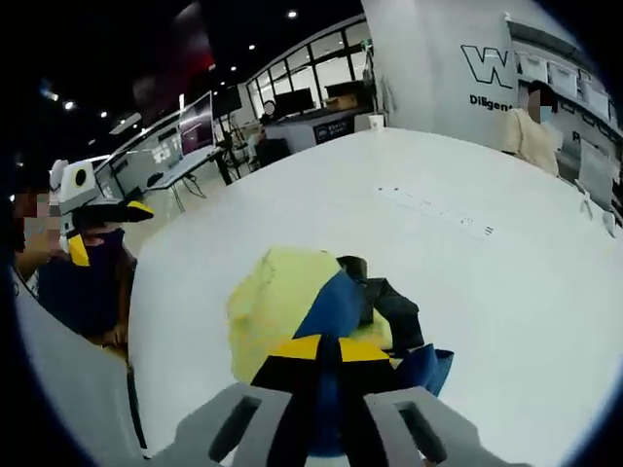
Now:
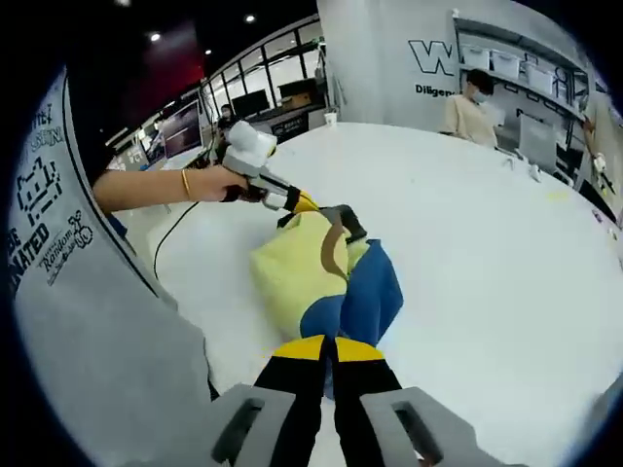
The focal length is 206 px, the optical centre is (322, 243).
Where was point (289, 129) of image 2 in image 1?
[333, 132]
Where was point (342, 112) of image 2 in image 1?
[390, 118]
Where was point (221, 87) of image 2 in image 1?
[268, 83]
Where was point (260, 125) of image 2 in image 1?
[301, 125]
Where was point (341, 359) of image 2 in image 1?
on the gripper
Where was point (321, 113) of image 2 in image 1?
[367, 116]
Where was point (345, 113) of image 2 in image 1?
[394, 119]
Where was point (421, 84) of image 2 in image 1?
[476, 94]
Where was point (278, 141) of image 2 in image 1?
[317, 143]
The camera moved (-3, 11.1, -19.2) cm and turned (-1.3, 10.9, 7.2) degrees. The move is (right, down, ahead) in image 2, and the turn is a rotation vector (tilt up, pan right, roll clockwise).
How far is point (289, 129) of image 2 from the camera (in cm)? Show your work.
Same point in image 1: (333, 132)
Lens distortion: too large to triangulate
Depth ≈ 222.4 cm
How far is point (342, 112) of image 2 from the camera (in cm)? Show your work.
Same point in image 1: (390, 118)
Lens distortion: too large to triangulate
Depth ≈ 239.7 cm
